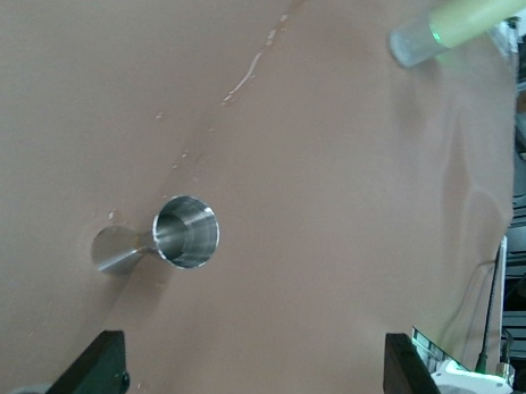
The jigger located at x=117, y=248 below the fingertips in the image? No.
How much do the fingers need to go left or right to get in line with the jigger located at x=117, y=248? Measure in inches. My estimate is 5.1 inches to the left.
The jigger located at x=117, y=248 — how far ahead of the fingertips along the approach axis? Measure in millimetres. 203 millimetres.
